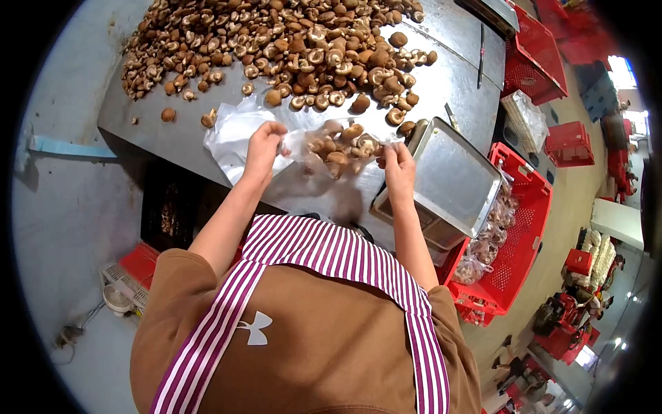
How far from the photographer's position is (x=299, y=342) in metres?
0.165

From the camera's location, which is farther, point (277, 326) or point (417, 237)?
point (417, 237)

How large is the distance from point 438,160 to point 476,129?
297 mm

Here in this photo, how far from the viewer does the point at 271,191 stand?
602mm

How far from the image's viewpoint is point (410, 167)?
0.389 metres

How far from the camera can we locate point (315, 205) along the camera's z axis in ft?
2.069

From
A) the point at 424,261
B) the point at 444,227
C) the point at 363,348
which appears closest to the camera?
the point at 363,348

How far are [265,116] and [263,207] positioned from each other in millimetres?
264

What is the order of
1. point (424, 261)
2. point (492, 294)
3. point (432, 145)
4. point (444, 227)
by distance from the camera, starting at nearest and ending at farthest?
point (424, 261) → point (432, 145) → point (444, 227) → point (492, 294)

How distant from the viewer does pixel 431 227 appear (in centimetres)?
60.2

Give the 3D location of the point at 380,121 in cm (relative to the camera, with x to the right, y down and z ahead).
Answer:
(13.4, -25.3, 59.2)

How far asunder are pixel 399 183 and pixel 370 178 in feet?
0.792

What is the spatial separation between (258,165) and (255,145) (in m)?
0.043

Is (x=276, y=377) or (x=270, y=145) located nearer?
(x=276, y=377)

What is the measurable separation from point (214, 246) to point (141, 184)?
141.0 centimetres

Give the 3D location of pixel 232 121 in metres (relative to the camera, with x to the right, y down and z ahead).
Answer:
(-0.299, -0.245, 0.522)

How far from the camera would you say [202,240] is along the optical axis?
32.3 cm

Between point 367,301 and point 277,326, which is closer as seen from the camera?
point 277,326

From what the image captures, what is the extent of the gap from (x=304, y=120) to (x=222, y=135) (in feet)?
0.806

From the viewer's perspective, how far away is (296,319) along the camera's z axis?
18.8cm

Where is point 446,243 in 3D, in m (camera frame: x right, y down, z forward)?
(0.369, 0.123, 0.632)

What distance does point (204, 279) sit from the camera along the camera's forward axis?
253 mm

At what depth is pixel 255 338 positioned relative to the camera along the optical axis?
158 millimetres
